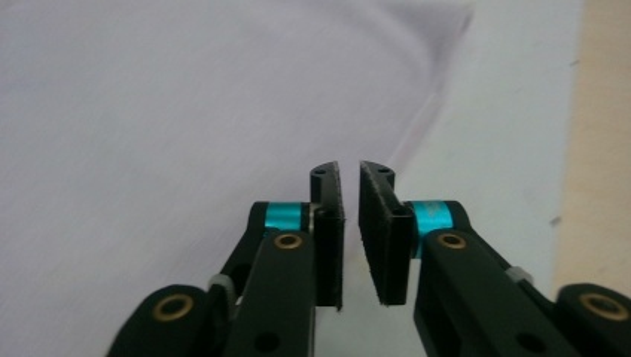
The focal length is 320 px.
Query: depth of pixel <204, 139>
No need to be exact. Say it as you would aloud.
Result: One hundred eighty-four millimetres.
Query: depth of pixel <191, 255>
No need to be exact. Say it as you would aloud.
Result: One hundred forty-four millimetres.
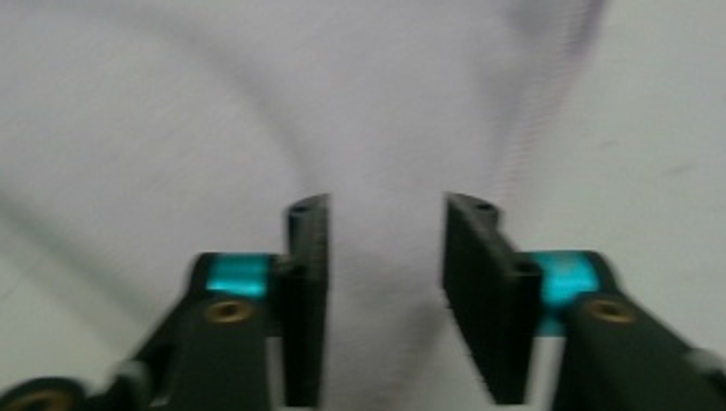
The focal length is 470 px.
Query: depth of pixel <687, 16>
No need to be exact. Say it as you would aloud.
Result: Two hundred six millimetres.
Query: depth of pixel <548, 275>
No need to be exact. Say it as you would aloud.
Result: Seventy-seven millimetres.
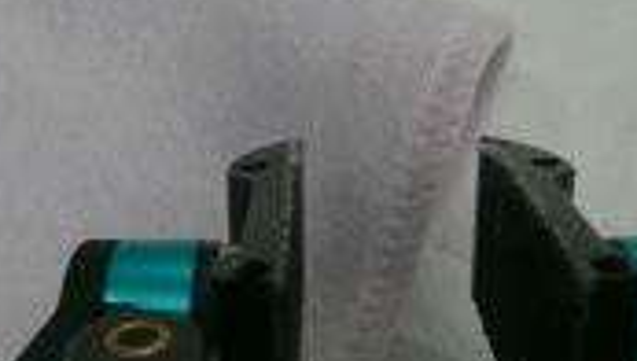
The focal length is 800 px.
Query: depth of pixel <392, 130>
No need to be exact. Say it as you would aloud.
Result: One hundred seventeen millimetres.
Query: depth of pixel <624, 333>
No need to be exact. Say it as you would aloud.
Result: Seventy-two millimetres.
